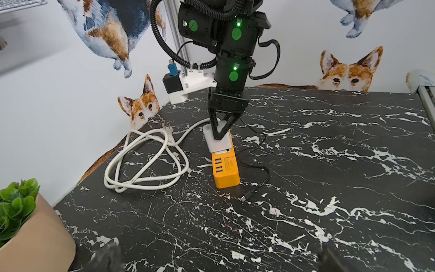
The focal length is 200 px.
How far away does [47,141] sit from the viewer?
460mm

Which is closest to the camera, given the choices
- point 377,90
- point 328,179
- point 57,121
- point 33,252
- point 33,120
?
point 33,252

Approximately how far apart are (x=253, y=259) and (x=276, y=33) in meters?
0.587

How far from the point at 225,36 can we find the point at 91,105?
16.38 inches

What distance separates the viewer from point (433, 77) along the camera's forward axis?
1.699 feet

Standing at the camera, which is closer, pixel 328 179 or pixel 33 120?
pixel 328 179

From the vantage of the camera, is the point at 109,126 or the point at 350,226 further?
the point at 109,126

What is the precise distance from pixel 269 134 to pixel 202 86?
0.752 ft

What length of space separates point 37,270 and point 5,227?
78 millimetres

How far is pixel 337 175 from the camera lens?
0.376m

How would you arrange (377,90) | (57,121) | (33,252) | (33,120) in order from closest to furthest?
(33,252) < (33,120) < (57,121) < (377,90)

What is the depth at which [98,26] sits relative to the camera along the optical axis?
0.540 m

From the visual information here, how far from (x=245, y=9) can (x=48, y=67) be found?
17.49 inches

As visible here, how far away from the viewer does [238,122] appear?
56.9 cm

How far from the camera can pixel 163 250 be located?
1.085 ft

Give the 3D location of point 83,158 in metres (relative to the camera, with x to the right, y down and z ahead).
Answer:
(-0.344, 0.053, 0.529)

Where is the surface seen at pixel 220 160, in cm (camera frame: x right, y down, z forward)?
(0.6, 4.6, 41.1)

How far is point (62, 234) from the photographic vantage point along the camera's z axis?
1.077ft

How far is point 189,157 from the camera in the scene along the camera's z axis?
19.43 inches

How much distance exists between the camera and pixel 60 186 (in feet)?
1.604

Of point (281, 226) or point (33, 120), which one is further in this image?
point (33, 120)

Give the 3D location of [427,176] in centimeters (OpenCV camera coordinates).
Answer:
(35.7, 6.5, 34.3)

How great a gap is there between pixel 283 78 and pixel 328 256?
2.198 ft
